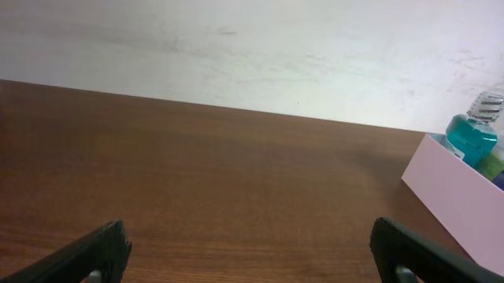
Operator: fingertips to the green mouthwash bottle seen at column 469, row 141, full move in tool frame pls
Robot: right by 29.9 cm, down by 8.1 cm, forward by 24.3 cm
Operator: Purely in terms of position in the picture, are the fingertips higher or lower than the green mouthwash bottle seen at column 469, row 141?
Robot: lower
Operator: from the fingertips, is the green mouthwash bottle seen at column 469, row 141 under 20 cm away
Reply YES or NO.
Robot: NO
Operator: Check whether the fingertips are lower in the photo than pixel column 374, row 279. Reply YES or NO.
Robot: NO
